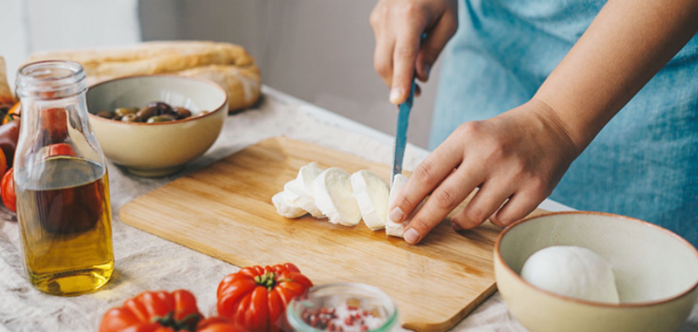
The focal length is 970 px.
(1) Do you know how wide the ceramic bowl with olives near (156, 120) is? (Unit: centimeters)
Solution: I'd say 14.1 cm.
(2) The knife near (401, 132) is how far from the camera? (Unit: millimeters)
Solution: The camera is 944 mm from the knife near (401, 132).
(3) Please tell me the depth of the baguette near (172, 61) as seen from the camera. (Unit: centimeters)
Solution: Estimated at 119.0 cm.
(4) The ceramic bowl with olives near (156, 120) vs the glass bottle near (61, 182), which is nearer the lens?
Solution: The nearer one is the glass bottle.
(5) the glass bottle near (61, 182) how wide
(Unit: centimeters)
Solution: It's about 7.4 cm across.
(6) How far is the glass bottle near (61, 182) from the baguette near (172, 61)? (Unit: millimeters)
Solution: It's about 442 mm.
